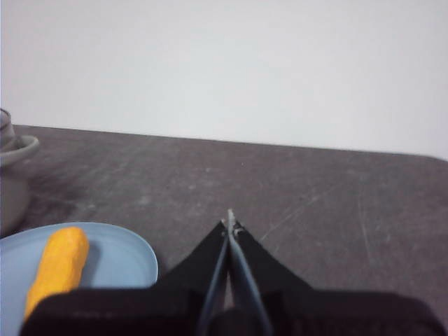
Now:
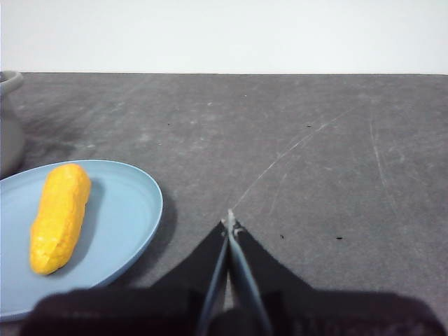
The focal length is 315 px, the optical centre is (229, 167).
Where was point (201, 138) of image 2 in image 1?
[198, 204]
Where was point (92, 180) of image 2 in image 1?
[90, 244]
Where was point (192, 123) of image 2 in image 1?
[190, 188]
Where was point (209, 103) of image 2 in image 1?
[208, 169]
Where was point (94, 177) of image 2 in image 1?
[92, 240]
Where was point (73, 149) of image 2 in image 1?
[74, 208]
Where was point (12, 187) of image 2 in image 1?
[13, 246]
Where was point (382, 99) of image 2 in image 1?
[370, 176]
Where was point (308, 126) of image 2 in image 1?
[300, 198]
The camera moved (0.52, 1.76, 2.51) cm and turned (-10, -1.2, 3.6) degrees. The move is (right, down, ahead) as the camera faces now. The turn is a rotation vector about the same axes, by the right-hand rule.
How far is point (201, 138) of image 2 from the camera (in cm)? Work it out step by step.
In image 1: (198, 204)
Lens distortion: small
Corrected for the turn = (198, 204) rotated by (10, 1.2, -3.6) degrees = (205, 151)
Shift in y = 151 - 138 = 13 px
Pixels from centre = 151 - 167 = -16 px
Depth = (focal length × move down - pixels from centre × move ahead) / shift = (315 × 1.76 - (-16) × 2.51) / 13 = (554.4 - (-40.16)) / 13 = 594.56 / 13 = 45.7 cm
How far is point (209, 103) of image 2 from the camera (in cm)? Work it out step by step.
In image 1: (208, 169)
Lens distortion: small
Corrected for the turn = (208, 169) rotated by (10, 1.2, -3.6) degrees = (213, 115)
Shift in y = 115 - 103 = 12 px
Pixels from centre = 115 - 167 = -52 px
Depth = (focal length × move down - pixels from centre × move ahead) / shift = (315 × 1.76 - (-52) × 2.51) / 12 = (554.4 - (-130.52)) / 12 = 684.92 / 12 = 57.1 cm
